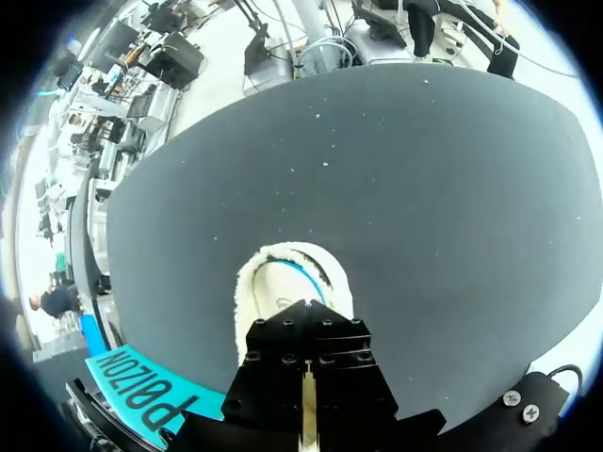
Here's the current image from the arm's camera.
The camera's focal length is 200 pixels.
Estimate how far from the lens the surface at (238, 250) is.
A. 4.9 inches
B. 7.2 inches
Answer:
B.
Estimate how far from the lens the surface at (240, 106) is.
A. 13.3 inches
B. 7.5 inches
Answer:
B.
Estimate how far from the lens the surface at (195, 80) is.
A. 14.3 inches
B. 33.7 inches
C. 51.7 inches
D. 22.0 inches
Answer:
C.
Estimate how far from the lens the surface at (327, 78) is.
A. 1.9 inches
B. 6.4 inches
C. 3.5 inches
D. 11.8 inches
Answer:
B.
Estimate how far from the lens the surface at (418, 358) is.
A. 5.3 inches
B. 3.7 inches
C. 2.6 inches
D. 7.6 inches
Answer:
A.
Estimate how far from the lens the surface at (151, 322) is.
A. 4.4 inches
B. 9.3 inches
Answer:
B.
